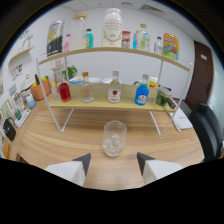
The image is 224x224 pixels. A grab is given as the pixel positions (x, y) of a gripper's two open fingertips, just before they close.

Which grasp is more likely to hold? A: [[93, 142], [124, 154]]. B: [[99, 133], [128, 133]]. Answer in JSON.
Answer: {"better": "B", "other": "slips"}

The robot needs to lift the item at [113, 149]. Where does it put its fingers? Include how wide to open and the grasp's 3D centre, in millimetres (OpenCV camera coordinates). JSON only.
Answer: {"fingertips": [[100, 133], [129, 137]], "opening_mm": 82, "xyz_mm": [8, 66, 243]}

